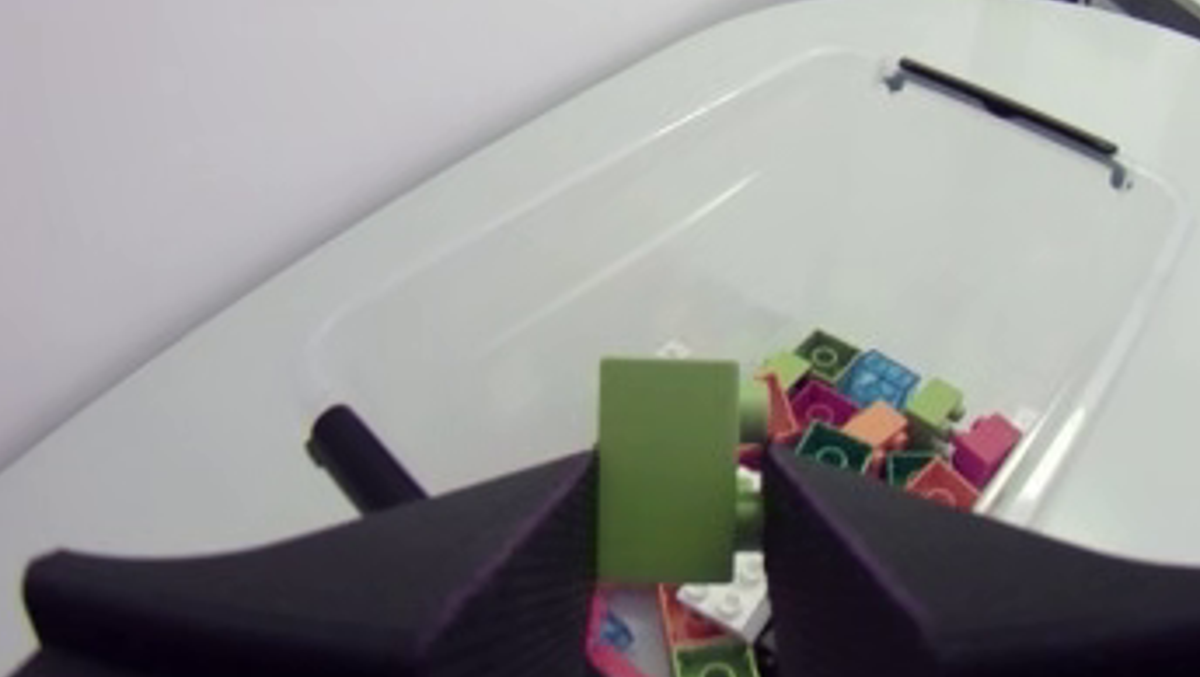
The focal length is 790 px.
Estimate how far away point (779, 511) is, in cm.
8.8
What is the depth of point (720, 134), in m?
0.319
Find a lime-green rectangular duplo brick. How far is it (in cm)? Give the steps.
Position in the image: (668, 406)
Endpoints: (668, 361), (668, 581)
Size in pixels = 581 - 361 = 220 px
Actual size ≈ 2.8 cm
Distance = focal length * actual size / size in pixels = 790 * 2.8 / 220 = 10.1 cm
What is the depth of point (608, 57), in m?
0.726
